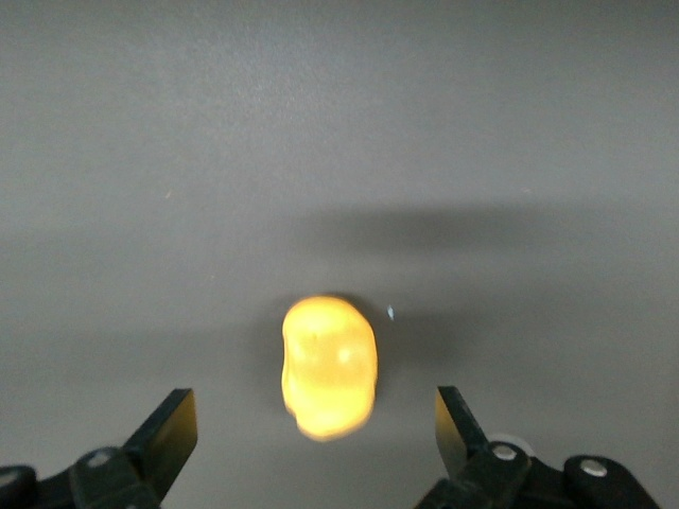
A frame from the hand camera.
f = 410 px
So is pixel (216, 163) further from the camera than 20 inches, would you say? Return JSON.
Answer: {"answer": false}
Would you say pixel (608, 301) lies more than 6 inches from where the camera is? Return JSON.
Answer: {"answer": true}
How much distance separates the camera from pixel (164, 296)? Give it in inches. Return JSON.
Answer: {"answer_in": 11.3}
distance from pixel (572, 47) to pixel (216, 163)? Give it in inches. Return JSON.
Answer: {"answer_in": 9.2}
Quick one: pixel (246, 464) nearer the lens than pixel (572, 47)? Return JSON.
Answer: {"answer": false}
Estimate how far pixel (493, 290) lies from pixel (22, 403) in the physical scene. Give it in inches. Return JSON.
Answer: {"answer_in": 14.0}
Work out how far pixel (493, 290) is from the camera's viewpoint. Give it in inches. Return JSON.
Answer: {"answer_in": 11.2}
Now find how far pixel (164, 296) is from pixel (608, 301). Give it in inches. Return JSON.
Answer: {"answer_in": 12.2}
